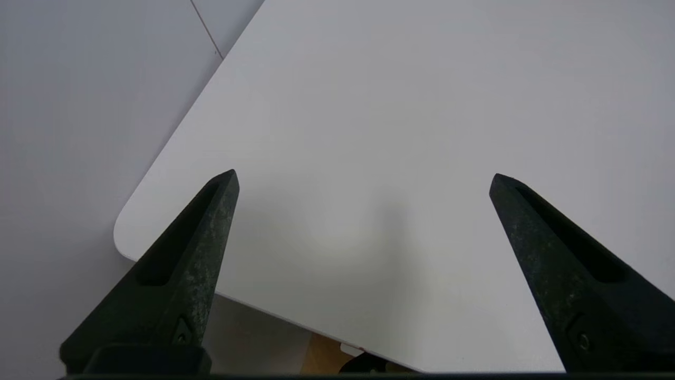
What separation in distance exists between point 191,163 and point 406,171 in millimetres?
159

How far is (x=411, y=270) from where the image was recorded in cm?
19.6

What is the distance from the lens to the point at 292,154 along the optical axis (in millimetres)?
247

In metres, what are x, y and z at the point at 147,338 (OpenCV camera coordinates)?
(-0.035, 0.027, 0.062)

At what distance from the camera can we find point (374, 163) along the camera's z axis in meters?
0.23

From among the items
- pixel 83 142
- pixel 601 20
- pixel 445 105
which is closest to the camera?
pixel 83 142

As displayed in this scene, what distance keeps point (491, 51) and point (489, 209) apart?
14.2 cm

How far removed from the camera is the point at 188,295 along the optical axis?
7.9cm

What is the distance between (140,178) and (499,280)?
25.3 cm

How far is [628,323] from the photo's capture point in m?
0.07

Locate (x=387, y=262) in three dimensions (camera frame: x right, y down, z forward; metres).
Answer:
(0.030, 0.041, 0.200)

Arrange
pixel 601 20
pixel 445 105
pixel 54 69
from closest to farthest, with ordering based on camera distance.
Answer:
1. pixel 54 69
2. pixel 445 105
3. pixel 601 20

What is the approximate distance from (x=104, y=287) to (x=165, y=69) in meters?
0.17

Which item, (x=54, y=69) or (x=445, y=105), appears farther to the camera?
(x=445, y=105)

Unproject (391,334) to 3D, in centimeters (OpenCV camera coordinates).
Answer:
(2.9, 7.6, 18.1)

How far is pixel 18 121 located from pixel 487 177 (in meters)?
0.27

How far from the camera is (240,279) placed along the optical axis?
207mm

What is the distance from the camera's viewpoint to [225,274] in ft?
0.69

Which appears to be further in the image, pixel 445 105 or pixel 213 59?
pixel 213 59

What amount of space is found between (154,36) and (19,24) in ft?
0.27

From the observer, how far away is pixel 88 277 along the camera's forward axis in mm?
227

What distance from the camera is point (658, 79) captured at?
236 mm

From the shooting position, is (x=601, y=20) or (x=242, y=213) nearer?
(x=242, y=213)
